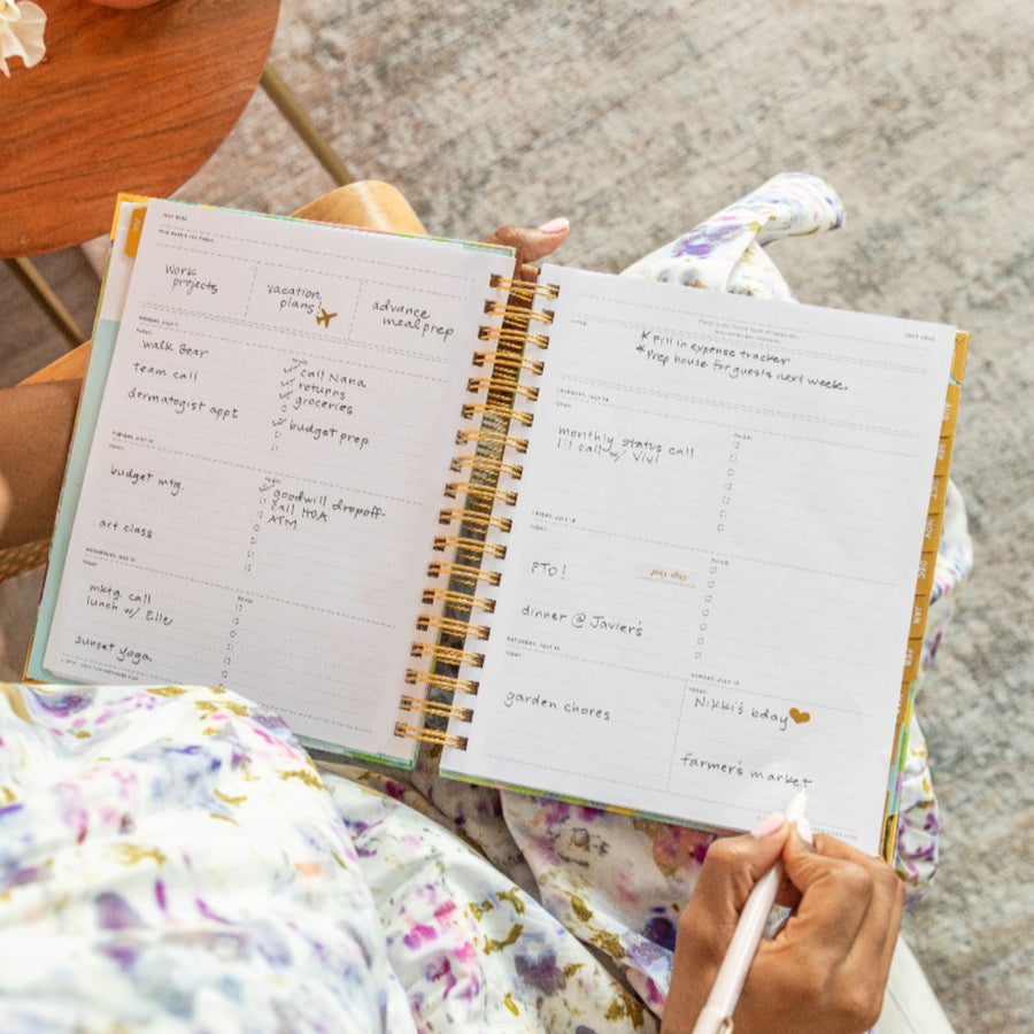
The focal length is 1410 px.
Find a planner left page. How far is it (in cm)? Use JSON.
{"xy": [268, 468], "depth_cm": 59.4}
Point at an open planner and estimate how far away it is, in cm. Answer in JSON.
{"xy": [509, 515], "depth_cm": 57.6}
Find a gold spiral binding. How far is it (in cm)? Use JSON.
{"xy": [478, 511], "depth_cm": 59.1}
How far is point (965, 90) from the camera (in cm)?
84.8
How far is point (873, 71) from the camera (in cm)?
85.4
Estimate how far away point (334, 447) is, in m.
0.589
